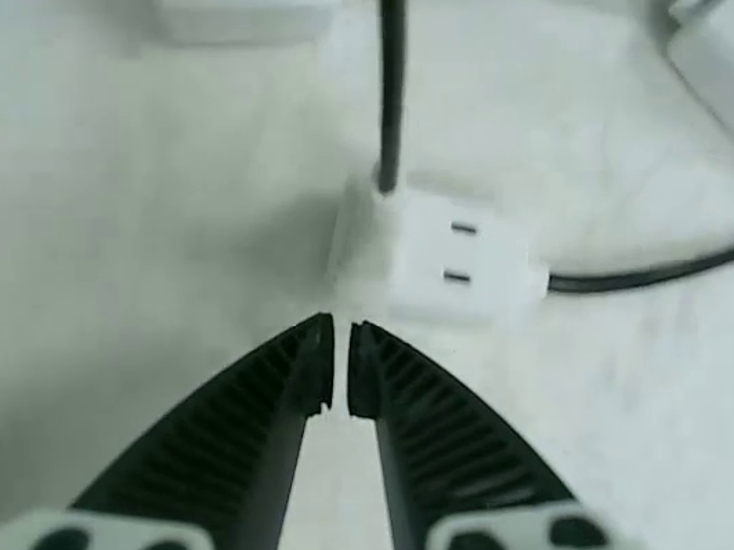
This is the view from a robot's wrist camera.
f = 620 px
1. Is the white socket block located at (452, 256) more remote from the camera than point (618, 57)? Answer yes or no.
no
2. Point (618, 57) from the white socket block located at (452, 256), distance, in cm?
8.7 cm
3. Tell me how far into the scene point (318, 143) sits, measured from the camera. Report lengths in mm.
174 mm
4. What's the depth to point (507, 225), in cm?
16.0 cm
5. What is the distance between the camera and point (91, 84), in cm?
17.2 cm
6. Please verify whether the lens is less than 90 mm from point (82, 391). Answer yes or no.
no
